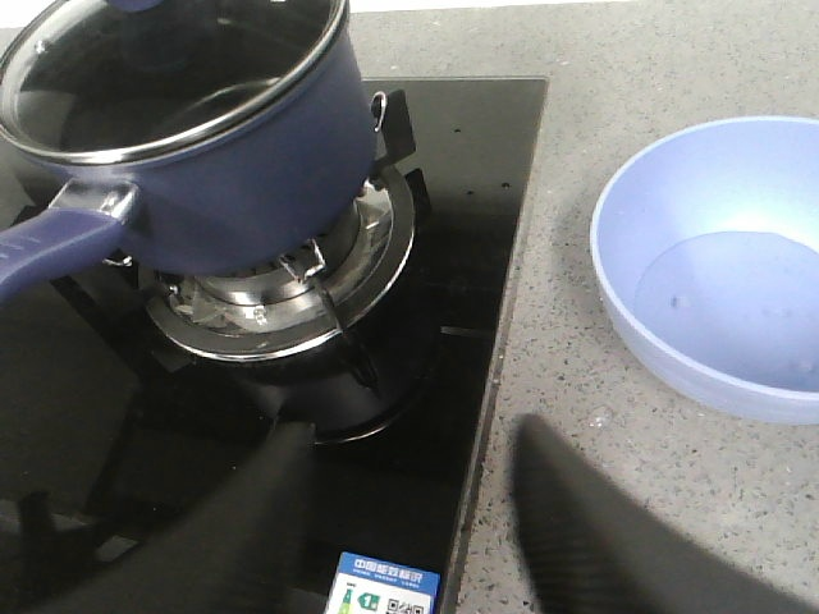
how far ahead of the gripper tips is the light-blue bowl at (717, 262) along its axis
=> Around 21.3 cm.
gripper to the light-blue bowl at (717, 262): go left or go right?
=> Right.
